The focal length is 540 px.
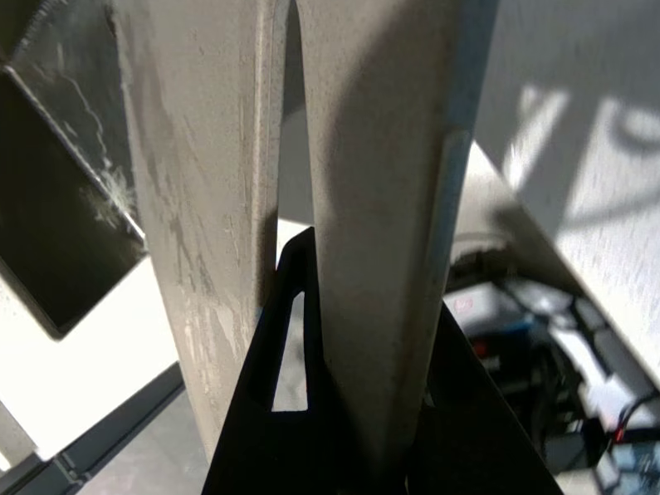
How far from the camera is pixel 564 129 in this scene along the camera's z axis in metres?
0.355

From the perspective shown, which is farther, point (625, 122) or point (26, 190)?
point (26, 190)

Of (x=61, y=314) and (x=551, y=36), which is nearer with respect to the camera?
(x=551, y=36)

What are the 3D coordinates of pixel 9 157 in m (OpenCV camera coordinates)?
(-0.472, -0.133, 0.758)

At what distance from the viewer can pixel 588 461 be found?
3.446ft

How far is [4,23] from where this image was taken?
709mm

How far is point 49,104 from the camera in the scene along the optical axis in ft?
2.707

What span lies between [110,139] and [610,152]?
0.697 m

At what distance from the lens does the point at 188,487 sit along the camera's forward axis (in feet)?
5.995

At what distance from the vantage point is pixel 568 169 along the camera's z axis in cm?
36.0

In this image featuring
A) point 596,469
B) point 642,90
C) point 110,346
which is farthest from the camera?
point 596,469

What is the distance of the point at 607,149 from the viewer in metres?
0.350

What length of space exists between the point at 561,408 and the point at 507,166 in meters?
0.778

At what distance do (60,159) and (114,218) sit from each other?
125mm

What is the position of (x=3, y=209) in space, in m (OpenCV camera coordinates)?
(-0.451, -0.052, 0.708)

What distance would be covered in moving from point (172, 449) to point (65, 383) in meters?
1.373

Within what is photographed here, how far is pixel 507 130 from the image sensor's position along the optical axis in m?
0.366
